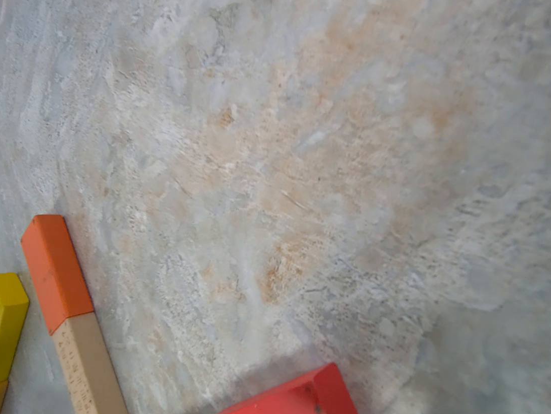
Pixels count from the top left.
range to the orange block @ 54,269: 0.189 metres
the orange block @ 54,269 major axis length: 0.059 metres
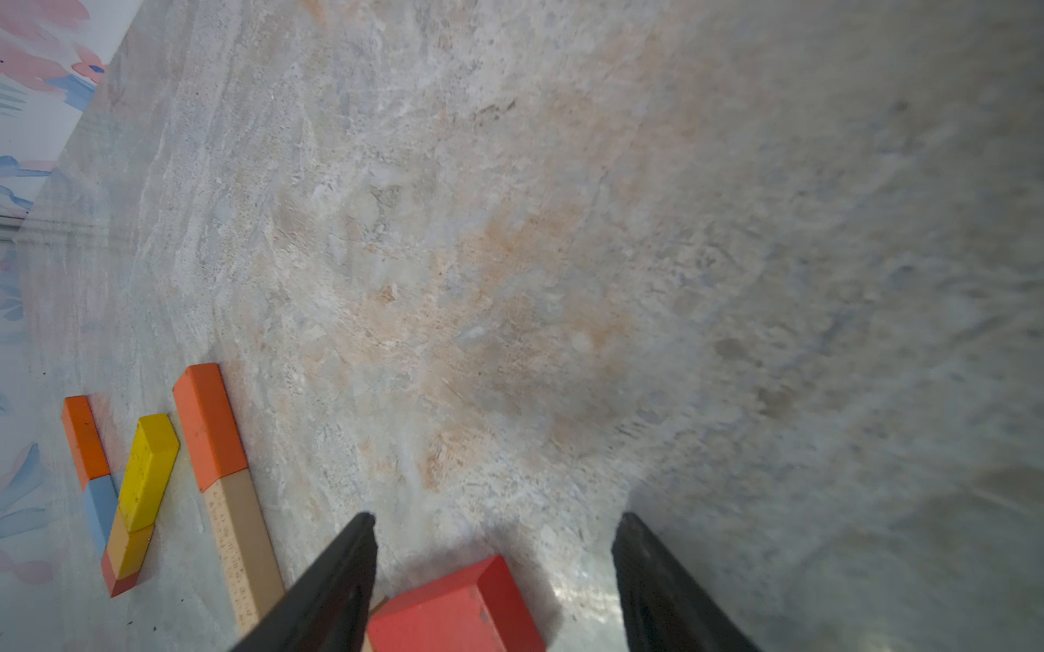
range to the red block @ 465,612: 0.110 metres
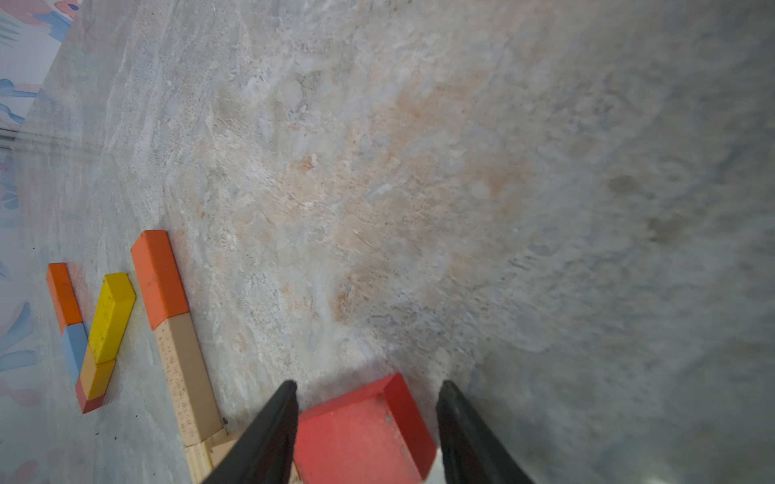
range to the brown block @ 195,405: 0.168 metres
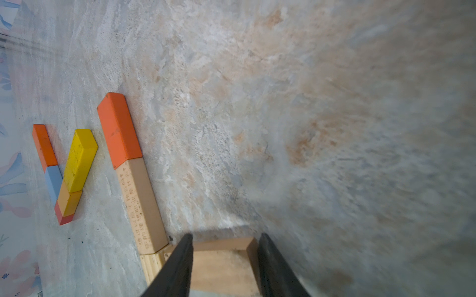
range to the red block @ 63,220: 0.265 metres
